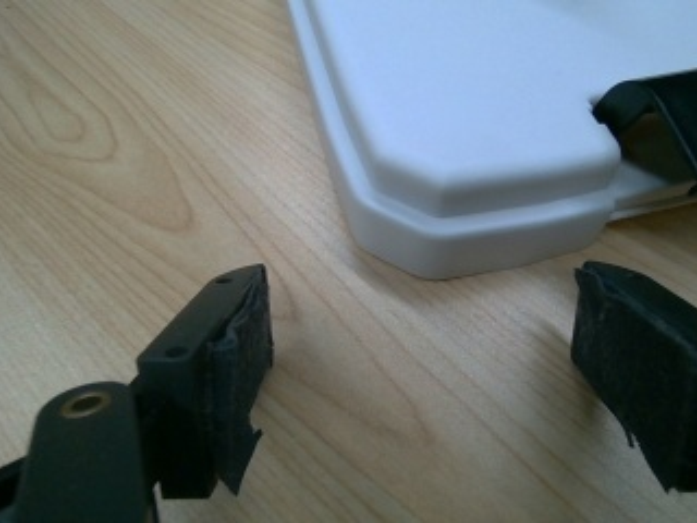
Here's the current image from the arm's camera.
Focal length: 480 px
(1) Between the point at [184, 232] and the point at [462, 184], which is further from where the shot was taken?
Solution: the point at [184, 232]
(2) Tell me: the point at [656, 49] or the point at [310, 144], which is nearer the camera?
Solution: the point at [656, 49]
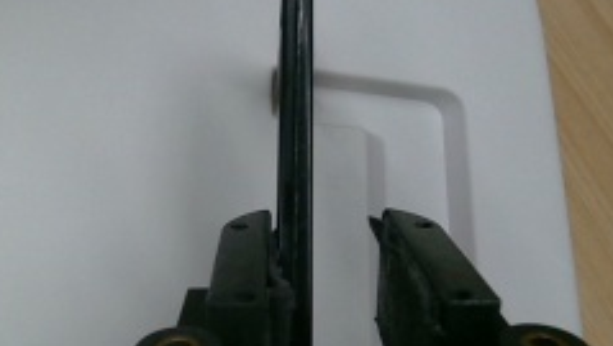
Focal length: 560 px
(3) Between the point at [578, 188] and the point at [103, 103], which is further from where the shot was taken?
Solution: the point at [578, 188]
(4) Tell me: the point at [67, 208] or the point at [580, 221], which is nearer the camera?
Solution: the point at [67, 208]
